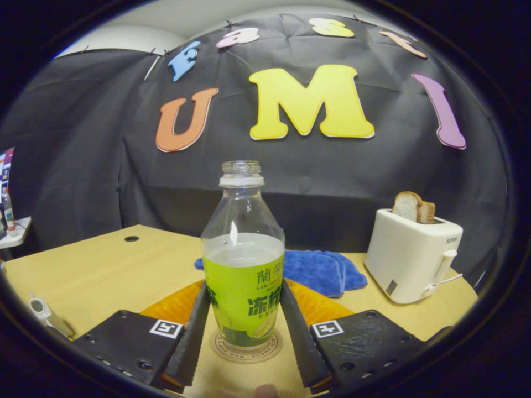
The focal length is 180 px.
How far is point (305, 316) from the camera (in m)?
0.079
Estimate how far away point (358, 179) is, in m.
0.382
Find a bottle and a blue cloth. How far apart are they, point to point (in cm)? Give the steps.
Bottle: at (242, 235), depth ≈ 10.6 cm
Blue cloth: at (321, 270), depth ≈ 33.7 cm
Offset across the image ≈ 21.5 cm
Depth offset = 33.7 - 10.6 = 23.1 cm
Straight-line distance = sqrt(offset across the image^2 + depth offset^2) = sqrt(21.5^2 + 23.1^2) = 31.6 cm
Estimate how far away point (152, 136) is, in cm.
69.3
